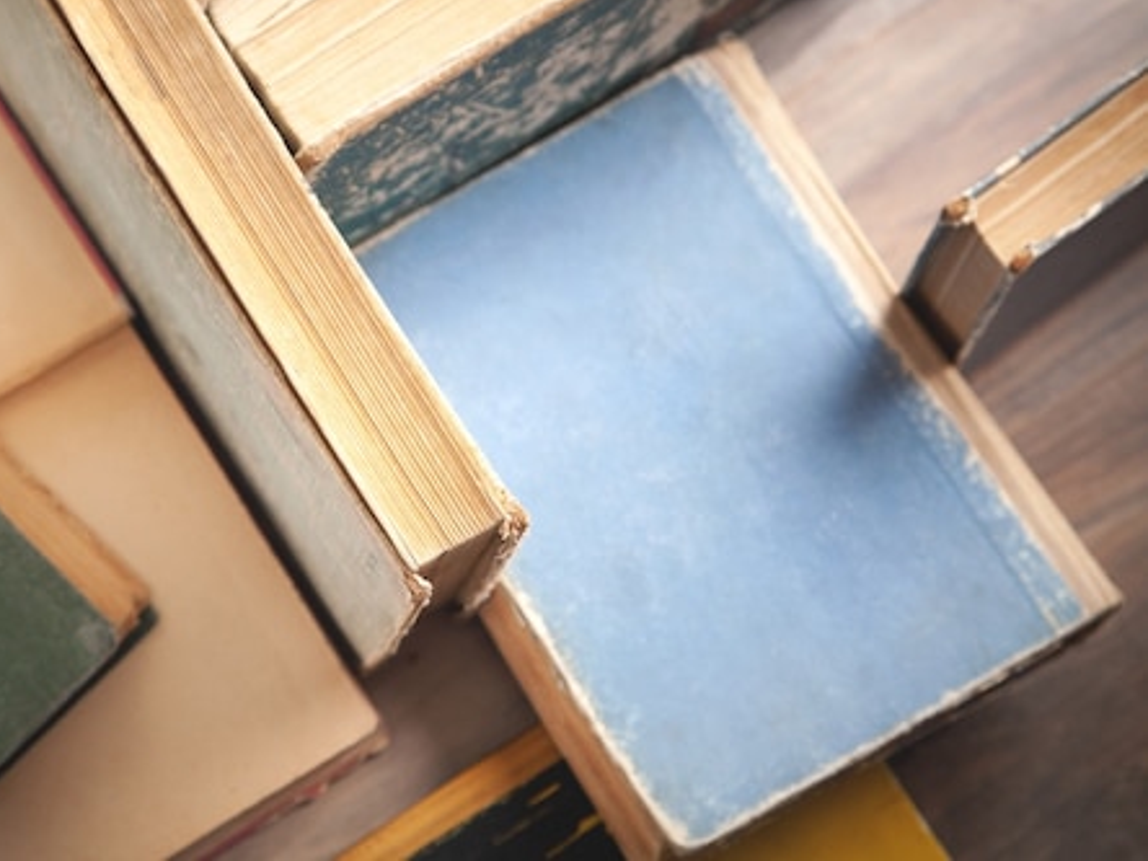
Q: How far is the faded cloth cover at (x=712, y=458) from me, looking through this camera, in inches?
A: Approx. 27.0 inches.
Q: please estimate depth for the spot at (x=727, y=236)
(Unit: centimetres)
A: Approx. 70.1 centimetres.
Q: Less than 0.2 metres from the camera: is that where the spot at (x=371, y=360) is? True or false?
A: False.
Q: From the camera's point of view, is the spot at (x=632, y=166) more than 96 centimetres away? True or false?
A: False.
